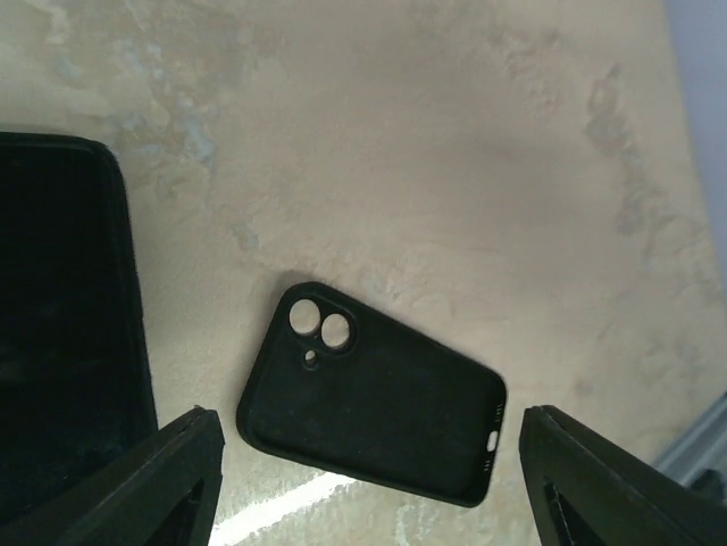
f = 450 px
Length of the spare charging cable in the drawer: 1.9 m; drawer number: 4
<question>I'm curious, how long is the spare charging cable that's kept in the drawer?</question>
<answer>The spare charging cable is 1.9 m long.</answer>
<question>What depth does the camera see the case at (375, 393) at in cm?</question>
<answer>22.0 centimeters</answer>
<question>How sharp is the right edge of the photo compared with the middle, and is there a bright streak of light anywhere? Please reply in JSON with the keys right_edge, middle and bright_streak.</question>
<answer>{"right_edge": "blurry", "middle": "fairly sharp", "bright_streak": true}</answer>
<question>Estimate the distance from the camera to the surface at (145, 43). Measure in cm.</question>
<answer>18.1 centimeters</answer>
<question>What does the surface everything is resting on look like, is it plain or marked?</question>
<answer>Beige with worn, blotchy patches</answer>
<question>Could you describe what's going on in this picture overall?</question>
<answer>A black phone case lies on a worn beige surface, between the two dark gripper fingers at the bottom of the view. A larger black object with rounded corners is partly visible on the left. A blurry grey metallic shape shows at the right edge.</answer>
